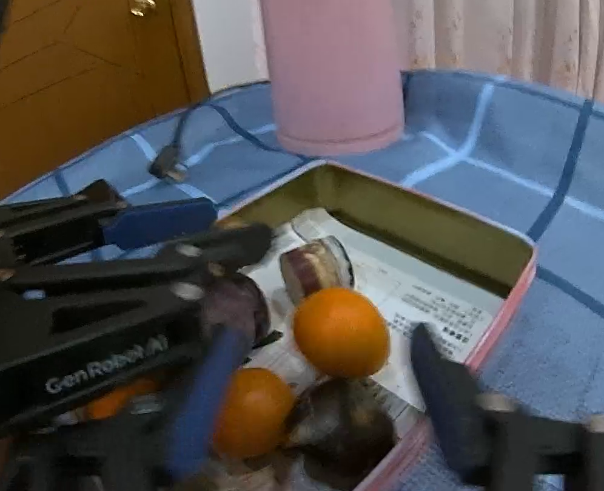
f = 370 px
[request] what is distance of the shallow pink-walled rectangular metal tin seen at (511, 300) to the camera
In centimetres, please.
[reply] 12.9 cm
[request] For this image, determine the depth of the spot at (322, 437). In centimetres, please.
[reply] 12.0 cm
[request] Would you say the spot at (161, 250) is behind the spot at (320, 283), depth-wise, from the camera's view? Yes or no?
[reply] no
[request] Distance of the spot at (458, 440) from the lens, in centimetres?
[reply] 6.4 cm
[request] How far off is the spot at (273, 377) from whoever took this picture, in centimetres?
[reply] 13.9 cm
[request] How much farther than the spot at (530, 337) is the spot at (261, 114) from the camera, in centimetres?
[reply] 27.1 cm
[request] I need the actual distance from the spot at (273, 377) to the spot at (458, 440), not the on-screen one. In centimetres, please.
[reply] 8.7 cm
